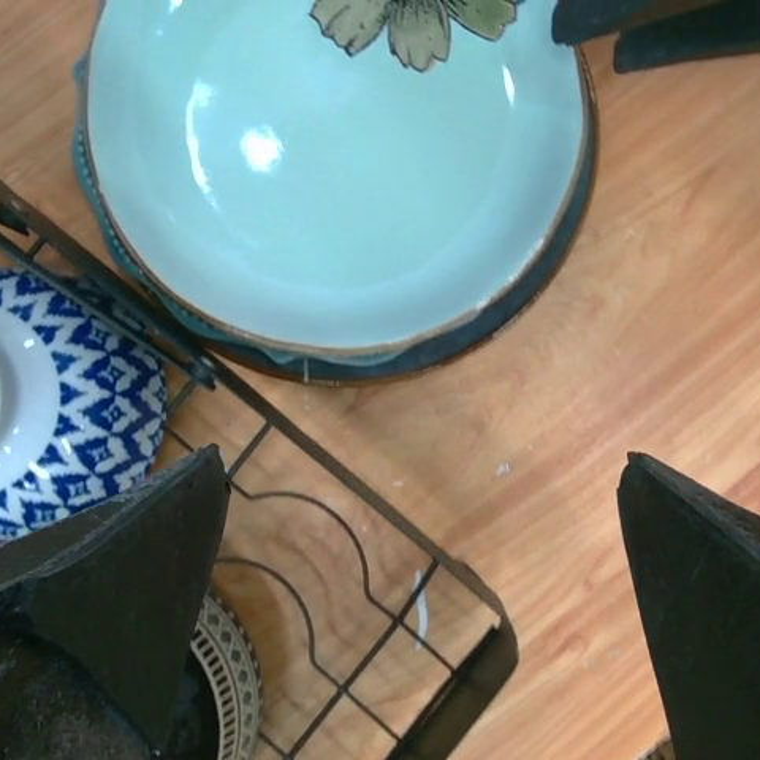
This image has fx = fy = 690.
Q: To centre the blue patterned bowl near (3, 395), which direction would be counterproductive to pan, right or left?
A: right
Q: Turning the camera which way, left or right, would succeed in moving the blue patterned bowl near (3, 395) toward the centre of the frame?
A: left
